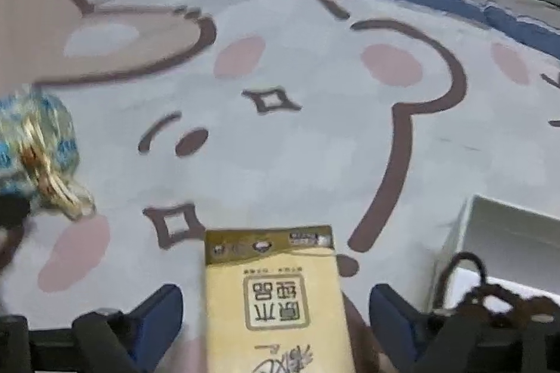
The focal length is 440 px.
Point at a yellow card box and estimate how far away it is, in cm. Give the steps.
Pixel: (278, 335)
Edges: (207, 317), (344, 311)
Apparent span = √((344 - 207)² + (317 - 311)²) = 137 px
Actual span ≈ 5.1 cm
Distance = focal length × actual span / apparent span = 440 × 5.1 / 137 = 16.4 cm
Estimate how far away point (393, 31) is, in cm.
32.1
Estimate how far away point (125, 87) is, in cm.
27.7
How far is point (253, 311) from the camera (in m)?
0.158
